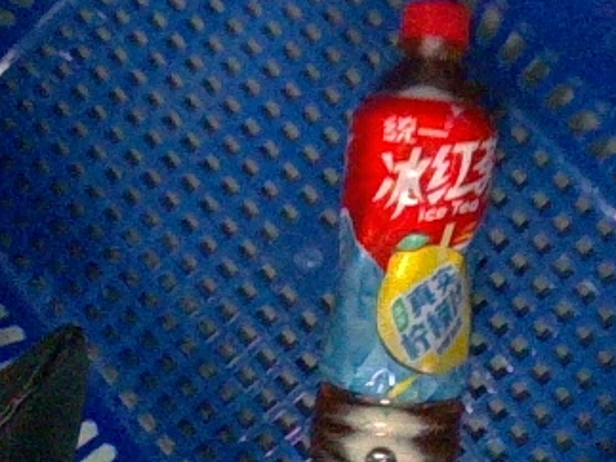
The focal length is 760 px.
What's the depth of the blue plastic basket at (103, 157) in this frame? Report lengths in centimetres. approx. 38.6 cm
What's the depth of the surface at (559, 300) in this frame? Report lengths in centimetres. approx. 34.7 cm
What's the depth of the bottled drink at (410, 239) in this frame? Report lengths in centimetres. approx. 30.4 cm
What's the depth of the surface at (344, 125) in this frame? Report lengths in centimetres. approx. 36.4 cm
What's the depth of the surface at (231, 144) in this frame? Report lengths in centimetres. approx. 37.9 cm
